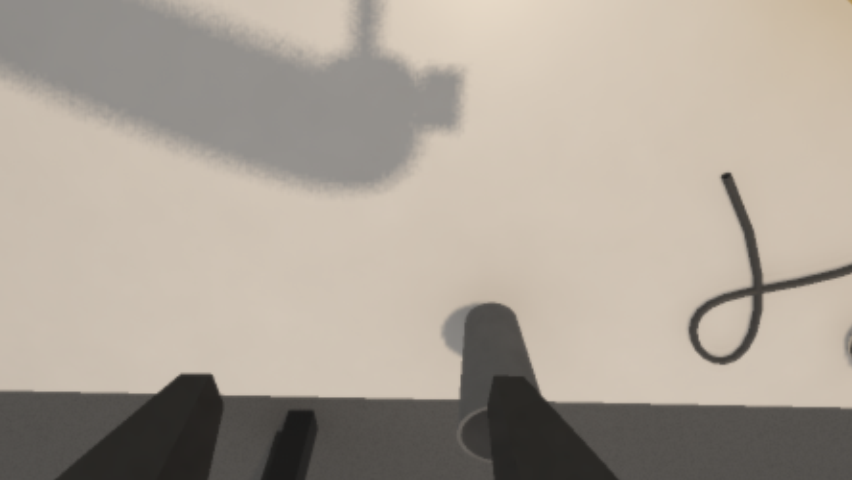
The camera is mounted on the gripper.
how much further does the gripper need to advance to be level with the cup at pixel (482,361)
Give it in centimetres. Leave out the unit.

15.9

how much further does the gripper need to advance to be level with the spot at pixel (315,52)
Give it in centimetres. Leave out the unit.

26.3

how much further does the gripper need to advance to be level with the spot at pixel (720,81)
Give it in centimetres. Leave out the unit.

24.2

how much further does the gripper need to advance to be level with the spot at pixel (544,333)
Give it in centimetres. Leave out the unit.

22.2

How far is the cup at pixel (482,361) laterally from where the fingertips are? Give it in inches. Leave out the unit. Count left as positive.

-2.8

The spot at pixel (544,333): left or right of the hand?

right

